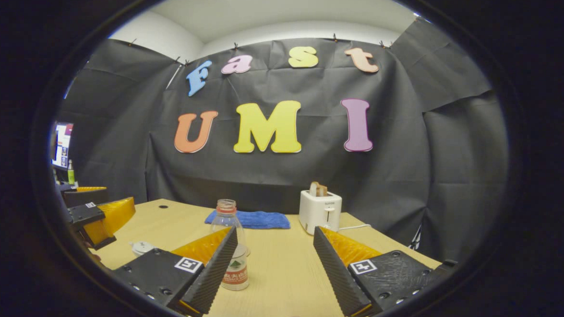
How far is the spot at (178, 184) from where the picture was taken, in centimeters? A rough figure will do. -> 79 cm.
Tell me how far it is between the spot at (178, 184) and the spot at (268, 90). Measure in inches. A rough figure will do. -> 32 in.
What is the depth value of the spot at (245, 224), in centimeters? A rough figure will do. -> 56 cm.
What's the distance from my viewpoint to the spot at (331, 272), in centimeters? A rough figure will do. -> 8 cm.
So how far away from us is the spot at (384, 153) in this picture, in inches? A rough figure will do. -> 28 in.
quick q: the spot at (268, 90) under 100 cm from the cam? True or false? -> True.
